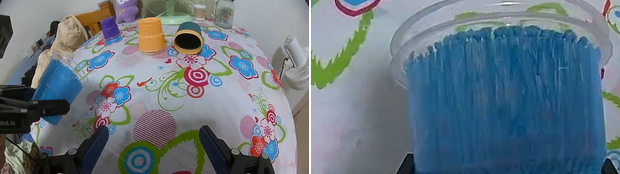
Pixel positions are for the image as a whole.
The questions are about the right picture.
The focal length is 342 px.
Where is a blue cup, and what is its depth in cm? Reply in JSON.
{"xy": [507, 157], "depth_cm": 8.2}
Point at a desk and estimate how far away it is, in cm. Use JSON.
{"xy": [334, 119], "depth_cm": 18.5}
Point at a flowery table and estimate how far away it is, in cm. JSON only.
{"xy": [367, 18], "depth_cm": 21.7}
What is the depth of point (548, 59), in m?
0.088
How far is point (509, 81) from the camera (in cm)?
8.5
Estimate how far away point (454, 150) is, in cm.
8.5
